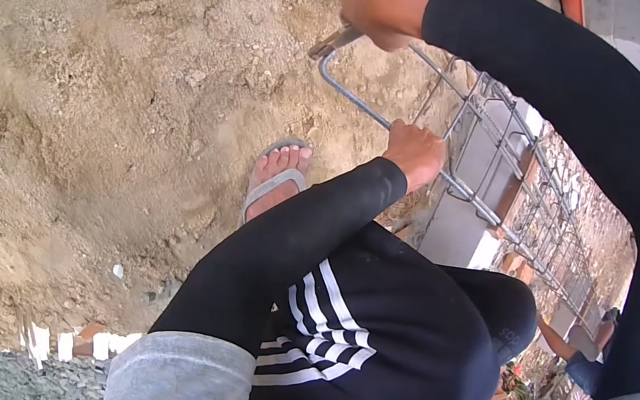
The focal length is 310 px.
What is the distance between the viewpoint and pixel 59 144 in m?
0.293

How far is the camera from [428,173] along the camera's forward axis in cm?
38.9

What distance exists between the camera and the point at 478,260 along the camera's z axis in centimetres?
69.9

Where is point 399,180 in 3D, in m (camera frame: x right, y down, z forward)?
(0.095, -0.024, 0.362)

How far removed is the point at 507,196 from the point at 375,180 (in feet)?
1.642

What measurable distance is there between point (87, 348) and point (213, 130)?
0.506 metres

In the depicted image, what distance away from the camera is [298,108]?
0.590m

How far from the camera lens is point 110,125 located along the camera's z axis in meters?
0.347

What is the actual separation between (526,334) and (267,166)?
518 mm

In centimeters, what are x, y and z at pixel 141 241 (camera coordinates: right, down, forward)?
(-31.6, 7.1, 48.1)

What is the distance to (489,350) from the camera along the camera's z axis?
193mm

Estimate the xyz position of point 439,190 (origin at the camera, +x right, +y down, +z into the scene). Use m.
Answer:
(0.345, -0.030, 0.842)

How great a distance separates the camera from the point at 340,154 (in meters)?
0.670

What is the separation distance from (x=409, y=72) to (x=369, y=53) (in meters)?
0.127

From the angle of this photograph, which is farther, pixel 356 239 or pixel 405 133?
pixel 405 133

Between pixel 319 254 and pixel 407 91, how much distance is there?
54.3 cm

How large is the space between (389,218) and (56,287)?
0.757 meters

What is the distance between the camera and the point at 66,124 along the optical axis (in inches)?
11.50

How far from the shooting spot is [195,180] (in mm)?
502
